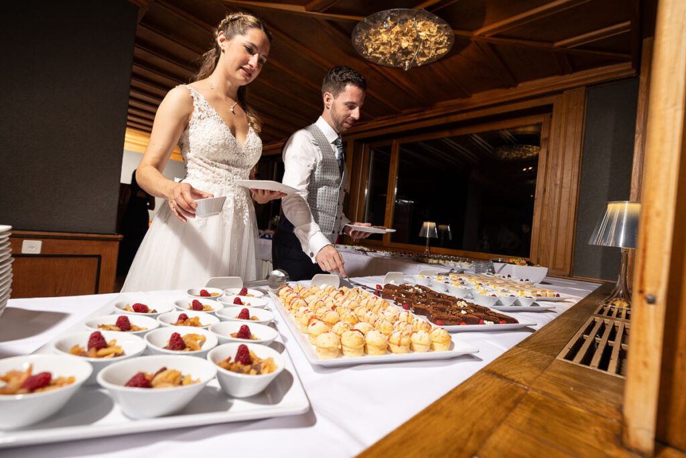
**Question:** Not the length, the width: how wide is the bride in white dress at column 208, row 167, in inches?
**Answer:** 18.9 in, roughly.

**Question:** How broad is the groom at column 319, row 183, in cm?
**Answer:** Close to 39.0 cm.

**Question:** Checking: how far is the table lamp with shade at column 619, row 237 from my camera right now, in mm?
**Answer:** Approximately 1359 mm.

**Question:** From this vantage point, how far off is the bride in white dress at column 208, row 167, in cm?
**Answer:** Roughly 137.0 cm.

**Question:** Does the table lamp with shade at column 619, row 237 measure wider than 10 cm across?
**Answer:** Yep.

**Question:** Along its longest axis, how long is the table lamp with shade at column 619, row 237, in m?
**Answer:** It's 0.362 m long.

